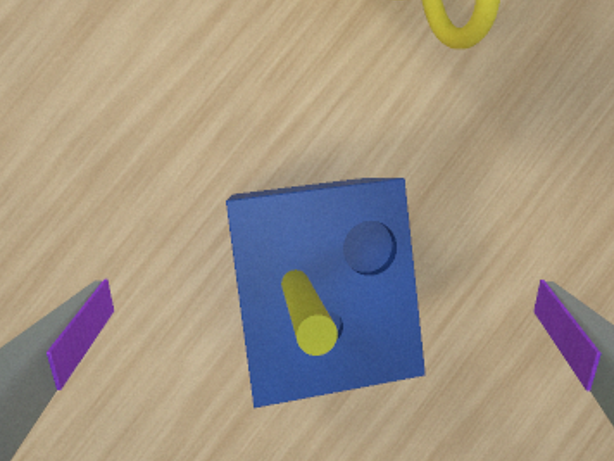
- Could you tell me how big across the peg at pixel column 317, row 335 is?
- 0.011 metres
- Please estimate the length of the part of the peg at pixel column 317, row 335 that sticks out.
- 0.064 metres
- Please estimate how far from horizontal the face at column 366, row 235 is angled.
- 0 deg
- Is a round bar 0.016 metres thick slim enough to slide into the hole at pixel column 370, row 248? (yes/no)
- yes
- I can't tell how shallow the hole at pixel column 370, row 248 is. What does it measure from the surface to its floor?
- 0.007 metres
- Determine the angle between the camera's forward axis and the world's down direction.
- 9 deg
